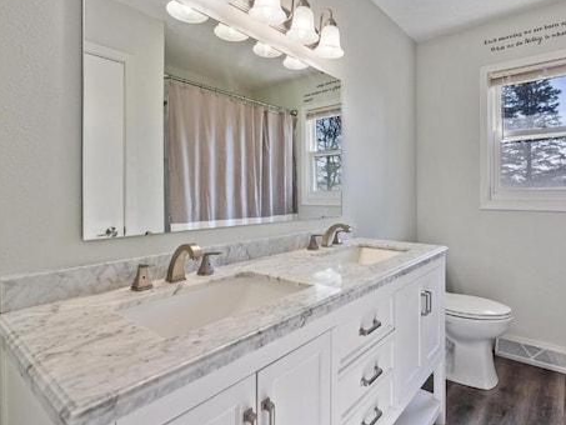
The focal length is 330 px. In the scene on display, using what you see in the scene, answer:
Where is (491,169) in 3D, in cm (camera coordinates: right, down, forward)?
(151, -31, 217)

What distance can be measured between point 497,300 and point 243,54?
229 cm

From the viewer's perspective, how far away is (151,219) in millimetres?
1111

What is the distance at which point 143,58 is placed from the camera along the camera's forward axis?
1.09 meters

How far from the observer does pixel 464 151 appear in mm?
2276

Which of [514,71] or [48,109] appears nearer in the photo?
[48,109]

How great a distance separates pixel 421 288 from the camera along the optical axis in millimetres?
1354

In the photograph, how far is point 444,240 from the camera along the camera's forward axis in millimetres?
2435

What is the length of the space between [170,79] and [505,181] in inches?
87.1

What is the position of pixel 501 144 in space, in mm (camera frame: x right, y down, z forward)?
(1581, -491, 2139)

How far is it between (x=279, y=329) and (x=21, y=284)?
0.63 metres

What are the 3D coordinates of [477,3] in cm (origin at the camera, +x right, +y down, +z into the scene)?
(126, -136, 189)

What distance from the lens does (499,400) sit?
1711 millimetres

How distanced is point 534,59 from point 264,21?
1.89m

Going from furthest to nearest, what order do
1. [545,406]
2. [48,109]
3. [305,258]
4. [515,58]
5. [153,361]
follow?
[515,58]
[545,406]
[305,258]
[48,109]
[153,361]

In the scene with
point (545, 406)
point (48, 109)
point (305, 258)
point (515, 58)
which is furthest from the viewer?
point (515, 58)

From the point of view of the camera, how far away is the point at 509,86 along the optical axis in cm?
209

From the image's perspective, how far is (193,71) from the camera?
47.8 inches

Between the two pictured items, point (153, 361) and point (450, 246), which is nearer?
point (153, 361)

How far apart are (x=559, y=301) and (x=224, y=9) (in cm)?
254

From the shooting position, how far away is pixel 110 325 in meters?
0.74

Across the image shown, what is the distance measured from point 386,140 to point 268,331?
182 cm
